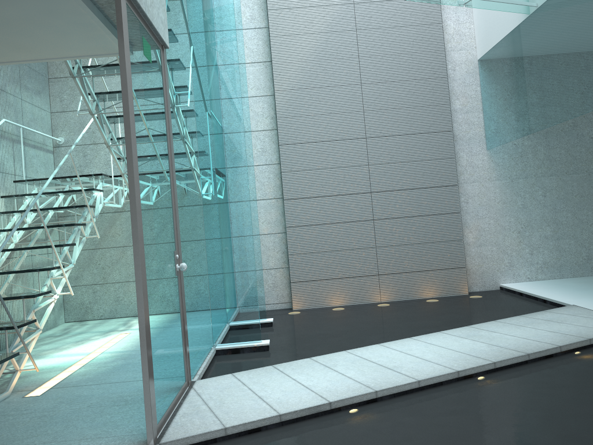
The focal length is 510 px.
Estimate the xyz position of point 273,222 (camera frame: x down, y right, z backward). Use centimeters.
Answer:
(20, -27, -596)

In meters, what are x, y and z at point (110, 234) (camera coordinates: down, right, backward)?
(0.34, -2.14, -5.91)

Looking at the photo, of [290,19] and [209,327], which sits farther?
[290,19]

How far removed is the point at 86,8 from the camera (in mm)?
2415

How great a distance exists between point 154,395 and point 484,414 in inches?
60.1

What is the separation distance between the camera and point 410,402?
263 centimetres

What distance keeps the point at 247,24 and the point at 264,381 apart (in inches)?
173

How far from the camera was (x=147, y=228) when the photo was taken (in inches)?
96.0

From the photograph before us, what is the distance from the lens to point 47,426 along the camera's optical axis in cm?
256

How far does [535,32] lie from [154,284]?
4.12 m

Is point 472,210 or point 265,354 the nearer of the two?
point 265,354

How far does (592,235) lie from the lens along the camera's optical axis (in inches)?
237

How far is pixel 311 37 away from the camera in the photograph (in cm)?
586

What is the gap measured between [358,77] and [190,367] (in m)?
3.90

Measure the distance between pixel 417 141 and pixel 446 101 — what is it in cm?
57

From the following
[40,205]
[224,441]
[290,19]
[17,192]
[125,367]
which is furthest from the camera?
[290,19]

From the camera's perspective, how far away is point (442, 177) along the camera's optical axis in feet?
19.1

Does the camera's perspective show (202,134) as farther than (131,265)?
No

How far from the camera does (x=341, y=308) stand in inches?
220

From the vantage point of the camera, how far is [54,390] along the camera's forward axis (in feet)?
10.5

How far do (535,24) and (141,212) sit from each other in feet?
13.4

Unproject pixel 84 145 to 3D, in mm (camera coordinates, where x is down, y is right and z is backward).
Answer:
(-690, -2454, -5950)

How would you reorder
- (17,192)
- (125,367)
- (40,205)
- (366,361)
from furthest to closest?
(40,205) → (17,192) → (125,367) → (366,361)
